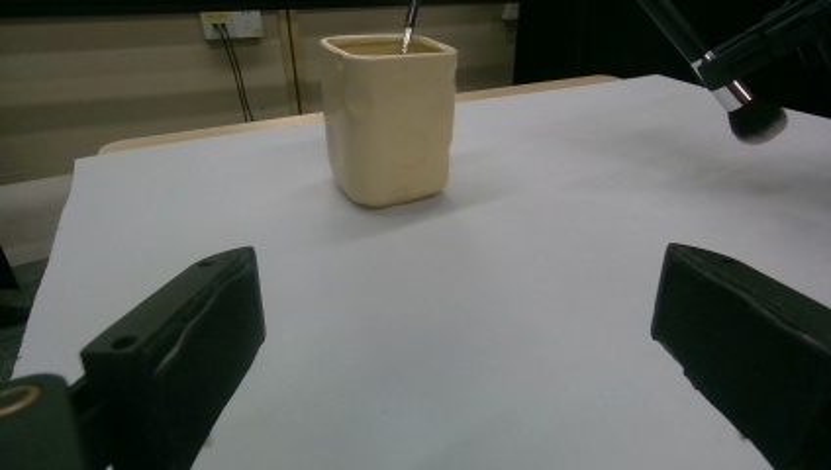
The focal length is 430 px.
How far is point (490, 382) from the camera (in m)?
0.195
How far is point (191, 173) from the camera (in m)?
0.366
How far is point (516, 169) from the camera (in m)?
0.388
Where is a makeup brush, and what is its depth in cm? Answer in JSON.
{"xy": [757, 118], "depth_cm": 31.4}
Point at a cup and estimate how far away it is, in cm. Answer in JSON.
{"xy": [389, 87], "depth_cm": 26.7}
